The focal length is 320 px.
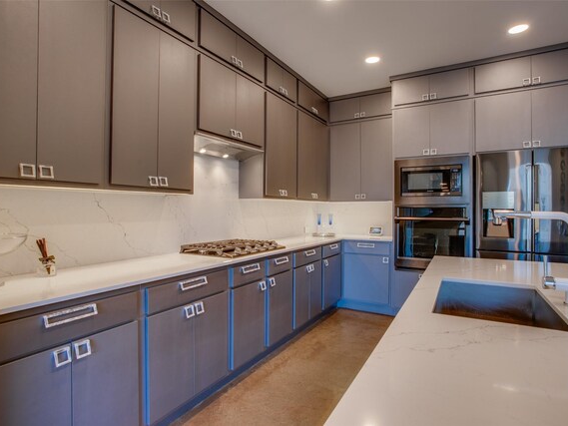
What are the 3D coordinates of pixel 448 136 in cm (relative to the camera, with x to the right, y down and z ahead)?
(176, -82, 340)

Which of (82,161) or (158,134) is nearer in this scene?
(82,161)

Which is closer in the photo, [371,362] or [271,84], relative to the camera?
[371,362]

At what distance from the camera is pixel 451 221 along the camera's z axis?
3321 mm

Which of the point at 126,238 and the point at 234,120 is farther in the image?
the point at 234,120

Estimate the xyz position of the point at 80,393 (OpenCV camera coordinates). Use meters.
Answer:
(-0.88, 0.79, 1.41)

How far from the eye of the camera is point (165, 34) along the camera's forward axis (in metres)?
2.10

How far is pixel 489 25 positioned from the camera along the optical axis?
2622 mm

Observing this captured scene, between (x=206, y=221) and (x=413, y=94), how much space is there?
2657 millimetres

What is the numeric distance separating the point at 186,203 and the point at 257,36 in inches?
62.6

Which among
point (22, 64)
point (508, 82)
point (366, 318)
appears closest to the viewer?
point (22, 64)

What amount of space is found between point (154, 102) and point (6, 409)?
1.66m

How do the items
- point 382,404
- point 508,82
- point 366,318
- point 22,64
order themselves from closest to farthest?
point 382,404
point 22,64
point 508,82
point 366,318

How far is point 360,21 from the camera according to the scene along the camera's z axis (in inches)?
102

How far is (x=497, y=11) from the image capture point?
2.43 meters

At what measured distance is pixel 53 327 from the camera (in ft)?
4.34

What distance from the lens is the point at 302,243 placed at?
3.34m

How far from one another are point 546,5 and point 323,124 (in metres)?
2.42

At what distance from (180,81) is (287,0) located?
38.9 inches

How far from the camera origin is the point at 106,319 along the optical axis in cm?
151

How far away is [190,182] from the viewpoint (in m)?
2.31

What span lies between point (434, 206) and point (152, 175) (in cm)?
280

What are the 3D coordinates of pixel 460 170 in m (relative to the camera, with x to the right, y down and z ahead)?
(1.83, -0.44, 3.29)
